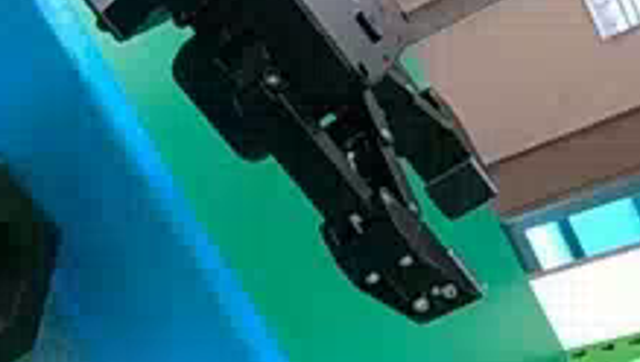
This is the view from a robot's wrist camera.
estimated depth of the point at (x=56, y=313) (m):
0.35
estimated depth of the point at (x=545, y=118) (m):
2.34
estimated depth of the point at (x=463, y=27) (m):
2.34
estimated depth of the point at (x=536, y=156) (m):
2.42
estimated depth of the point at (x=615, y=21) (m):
2.13
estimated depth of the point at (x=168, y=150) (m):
0.48
